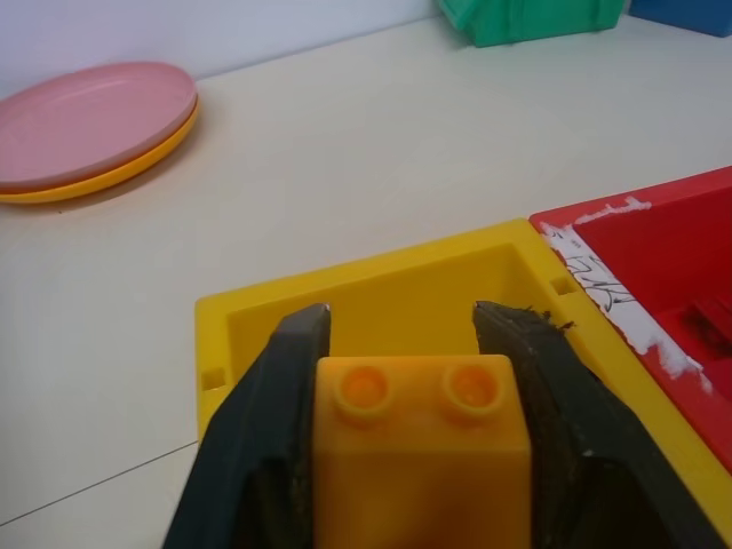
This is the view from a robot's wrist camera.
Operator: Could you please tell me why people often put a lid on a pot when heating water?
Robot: A lid keeps heat and steam in, so the water boils sooner.
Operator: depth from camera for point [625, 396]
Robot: 11.4 centimetres
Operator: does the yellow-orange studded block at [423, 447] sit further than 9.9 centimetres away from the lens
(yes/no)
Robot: no
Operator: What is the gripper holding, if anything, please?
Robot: The gripper is holding an orange block with two round studs visible on it.
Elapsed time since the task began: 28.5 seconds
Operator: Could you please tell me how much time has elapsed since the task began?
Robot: 28.5 seconds
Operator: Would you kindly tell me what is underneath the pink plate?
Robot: An orange plate is underneath the pink plate.
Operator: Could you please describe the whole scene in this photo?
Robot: A dark gripper holds an orange studded block over a yellow bin on a pale table. A red bin with a torn white label sits beside the yellow one. Pink and orange plates are stacked at the upper left, and parts of a green and a blue object show at the top right.
